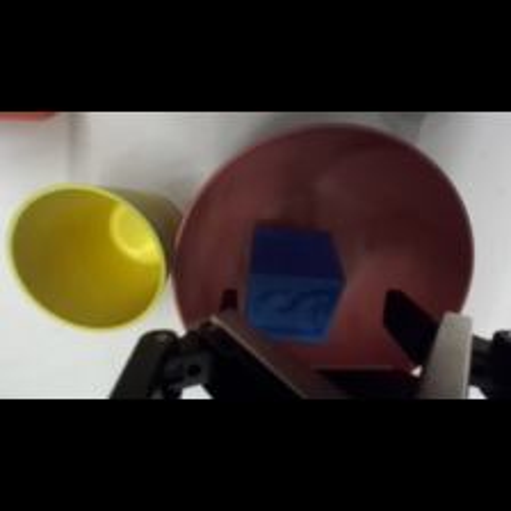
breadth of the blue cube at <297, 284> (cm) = 5.1
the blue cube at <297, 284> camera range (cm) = 15.1
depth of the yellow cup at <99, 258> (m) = 0.194
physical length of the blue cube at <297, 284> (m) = 0.072
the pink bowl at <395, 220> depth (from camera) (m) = 0.190
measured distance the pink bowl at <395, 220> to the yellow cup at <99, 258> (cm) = 20.8
